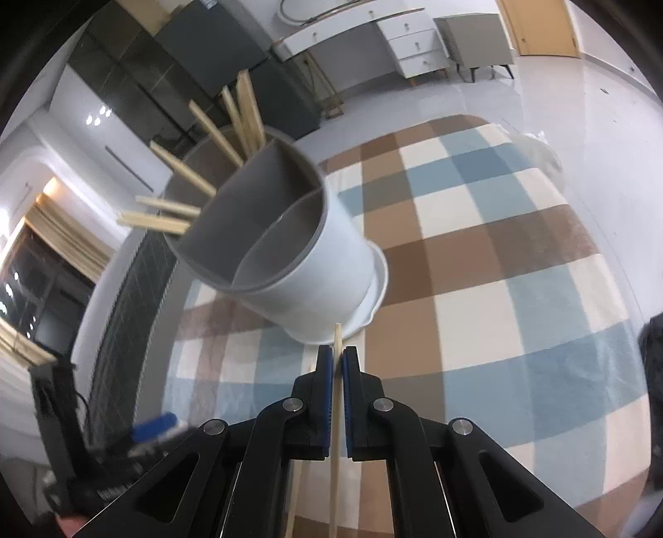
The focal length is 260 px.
white cylindrical utensil holder position in the image = [307, 265]
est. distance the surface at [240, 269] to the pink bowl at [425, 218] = not in this picture
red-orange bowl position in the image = no red-orange bowl in this image
